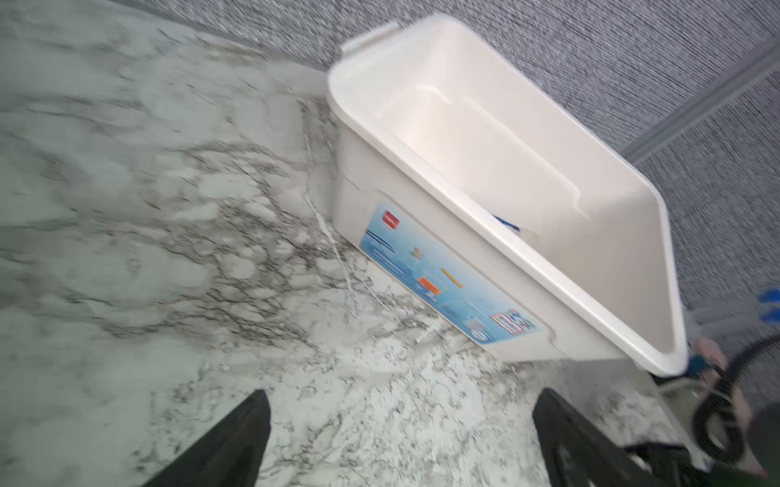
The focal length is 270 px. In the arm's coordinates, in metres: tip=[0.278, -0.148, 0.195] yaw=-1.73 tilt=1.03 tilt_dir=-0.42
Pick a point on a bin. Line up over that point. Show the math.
Bin: at (461, 151)
Going straight down, the gripper lands at: (318, 412)
Offset right in the picture ≈ 0.144 m
Offset up in the picture ≈ 0.296 m
Picture right, in the arm's axes = (cos(yaw), sin(yaw)) = (cos(-1.73), sin(-1.73)) = (-0.159, -0.987)
Picture up, in the arm's axes = (-sin(yaw), cos(yaw)) = (0.987, -0.159)
Move = offset right * picture right + offset up * picture up = 0.144 * (-0.159, -0.987) + 0.296 * (0.987, -0.159) = (0.269, -0.189) m
New position = tip + move = (0.278, -0.148) + (0.269, -0.189) = (0.547, -0.337) m
Distance to move = sqrt(0.269^2 + (-0.189)^2) = 0.329 m
Lined up before the move (within 0.02 m)? 0.329 >= 0.02, so no
